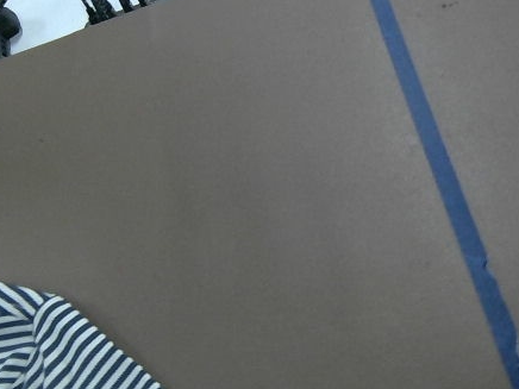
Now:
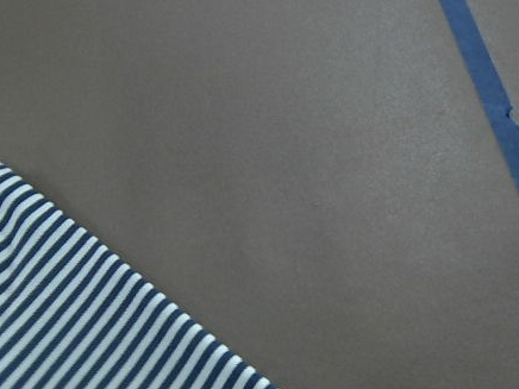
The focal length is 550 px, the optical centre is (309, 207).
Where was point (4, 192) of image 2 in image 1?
[65, 325]
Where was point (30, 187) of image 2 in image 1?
[86, 320]
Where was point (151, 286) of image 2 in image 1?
out of view
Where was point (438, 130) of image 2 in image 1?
[426, 277]
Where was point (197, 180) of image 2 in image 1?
[225, 315]
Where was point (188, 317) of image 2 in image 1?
out of view
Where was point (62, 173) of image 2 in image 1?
[112, 304]
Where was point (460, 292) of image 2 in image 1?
out of view
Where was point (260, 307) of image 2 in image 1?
out of view
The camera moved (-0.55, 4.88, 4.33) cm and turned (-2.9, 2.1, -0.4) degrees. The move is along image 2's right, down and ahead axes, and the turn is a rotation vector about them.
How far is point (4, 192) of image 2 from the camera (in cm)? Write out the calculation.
Match in image 1: (65, 325)
Lens distortion: small
With the camera's turn undone = (65, 325) rotated by (2.9, -2.1, 0.4) degrees = (42, 296)
Shift in y = 296 − 192 = 104 px
Pixels from centre = 296 − 207 = 89 px
Depth = (focal length × move down − pixels from centre × move ahead) / shift = (550 × 4.88 − 89 × 4.33) / 104 = (2684 − 385.37) / 104 = 2298.63 / 104 = 22.1 cm
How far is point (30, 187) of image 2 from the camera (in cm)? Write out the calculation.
Match in image 1: (86, 320)
Lens distortion: small
With the camera's turn undone = (86, 320) rotated by (2.9, -2.1, 0.4) degrees = (64, 291)
Shift in y = 291 − 187 = 104 px
Pixels from centre = 291 − 207 = 84 px
Depth = (focal length × move down − pixels from centre × move ahead) / shift = (550 × 4.88 − 84 × 4.33) / 104 = (2684 − 363.72) / 104 = 2320.28 / 104 = 22.3 cm
